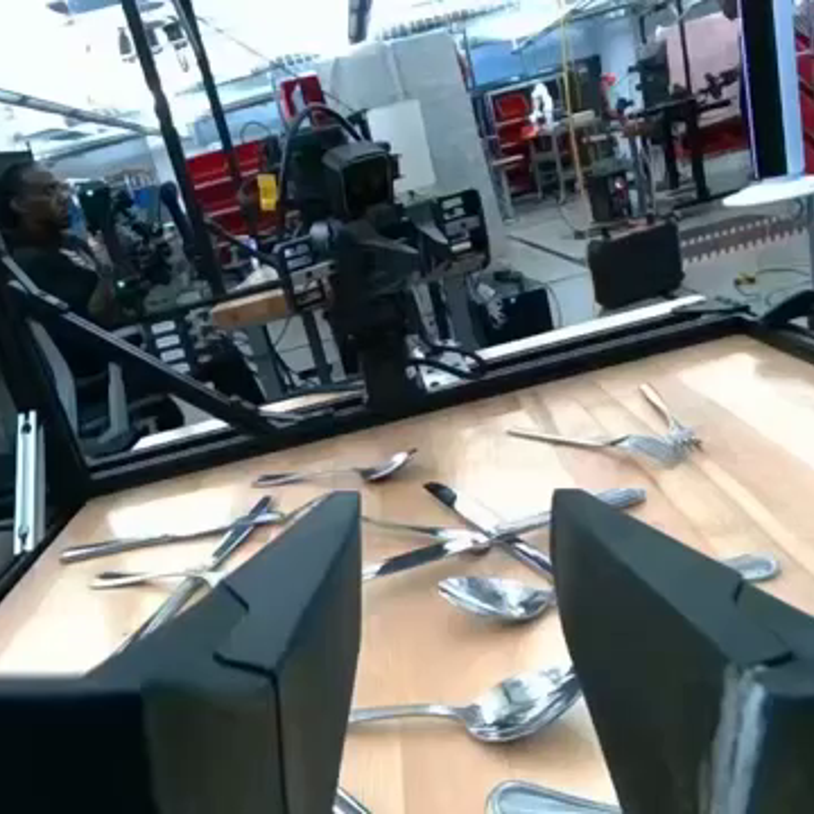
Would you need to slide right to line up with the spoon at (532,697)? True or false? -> true
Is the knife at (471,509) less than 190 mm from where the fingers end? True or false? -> false
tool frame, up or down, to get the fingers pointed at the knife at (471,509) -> down
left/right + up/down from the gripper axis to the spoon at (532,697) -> right 2.0 in and down 6.8 in
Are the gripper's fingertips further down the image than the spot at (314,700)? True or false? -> false
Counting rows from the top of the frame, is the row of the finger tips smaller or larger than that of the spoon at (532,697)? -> smaller
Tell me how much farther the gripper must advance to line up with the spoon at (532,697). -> 6.1 in
